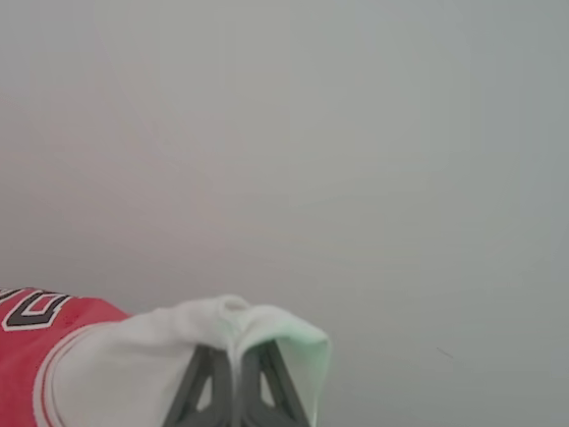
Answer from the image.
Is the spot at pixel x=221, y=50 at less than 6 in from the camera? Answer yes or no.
No.
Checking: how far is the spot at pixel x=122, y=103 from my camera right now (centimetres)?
26.9 cm.
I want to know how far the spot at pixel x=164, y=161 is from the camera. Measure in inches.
11.2 in.
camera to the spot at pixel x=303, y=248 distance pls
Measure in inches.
12.1 in.
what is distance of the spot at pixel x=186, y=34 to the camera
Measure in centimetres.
25.0 cm.
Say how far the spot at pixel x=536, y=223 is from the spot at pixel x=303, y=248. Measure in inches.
5.0 in.
